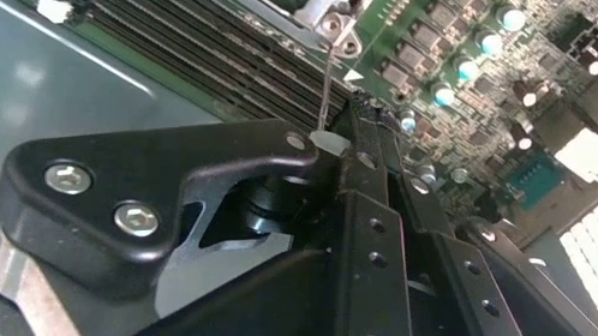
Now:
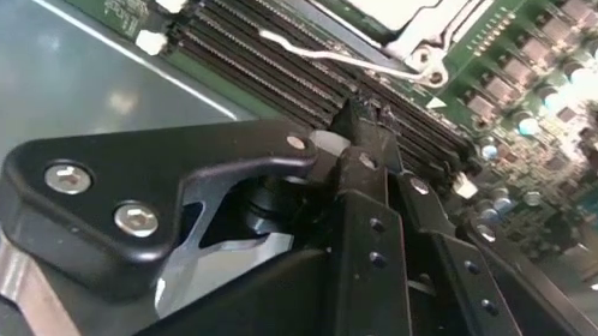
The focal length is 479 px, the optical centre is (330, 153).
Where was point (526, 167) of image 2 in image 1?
[450, 142]
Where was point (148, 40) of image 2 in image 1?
[51, 8]
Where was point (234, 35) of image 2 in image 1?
[144, 5]
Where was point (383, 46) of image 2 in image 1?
[292, 14]
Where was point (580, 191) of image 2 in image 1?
[507, 167]
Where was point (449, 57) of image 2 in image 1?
[360, 25]
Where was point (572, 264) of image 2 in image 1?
hidden
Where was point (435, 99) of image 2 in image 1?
[351, 70]
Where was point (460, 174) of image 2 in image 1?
hidden
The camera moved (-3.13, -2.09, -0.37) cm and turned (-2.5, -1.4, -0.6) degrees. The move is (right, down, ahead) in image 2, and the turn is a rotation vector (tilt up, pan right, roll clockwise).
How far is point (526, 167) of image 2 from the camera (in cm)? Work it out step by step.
In image 1: (450, 142)
Lens distortion: small
Without the rotation = (450, 142) rotated by (2.5, 1.4, 0.6) degrees = (463, 122)
Disparity in x = 463 - 526 = -63 px
Pixels from centre = 463 - 330 = 133 px
Depth = (focal length · move right - pixels from centre · move ahead) / disparity = (479 · (-3.13) - 133 · (-0.37)) / (-63) = (-1499.27 - (-49.21)) / (-63) = -1450.06 / (-63) = 23.0 cm
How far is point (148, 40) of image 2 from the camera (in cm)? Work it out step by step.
In image 1: (51, 8)
Lens distortion: small
Without the rotation = (51, 8) rotated by (2.5, 1.4, 0.6) degrees = (64, -16)
Disparity in x = 64 - 148 = -84 px
Pixels from centre = 64 - 330 = -266 px
Depth = (focal length · move right - pixels from centre · move ahead) / disparity = (479 · (-3.13) - (-266) · (-0.37)) / (-84) = (-1499.27 - 98.42) / (-84) = -1597.69 / (-84) = 19.0 cm
